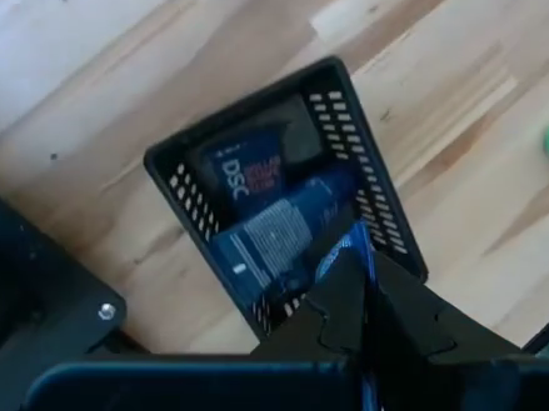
Distance between the black tray at 352,124 and the spot at pixel 532,339 please
Reply in plain English. Answer: In the real scene, the black tray at 352,124 and the spot at pixel 532,339 are separated by 319 mm, point to point.
Distance between the spot at pixel 448,296 and the spot at pixel 315,11 please
Reply in plain English. Answer: In the real scene, the spot at pixel 448,296 and the spot at pixel 315,11 are separated by 252 mm, point to point.
Distance between the spot at pixel 201,394 and the spot at pixel 529,66 please
Reply in plain English. Answer: In the real scene, the spot at pixel 201,394 and the spot at pixel 529,66 are separated by 350 mm, point to point.
Distance between the spot at pixel 338,156 and the spot at pixel 448,369 please
Reply in plain English. Answer: In the real scene, the spot at pixel 338,156 and the spot at pixel 448,369 are separated by 216 mm, point to point.
Need depth of the black tray at 352,124 from the camera. Reply in plain English. Answer: Measured from the camera, the black tray at 352,124 is 224 mm away.
Distance of the spot at pixel 448,296 from the lens? Reply in plain English. Answer: The depth of the spot at pixel 448,296 is 337 mm.
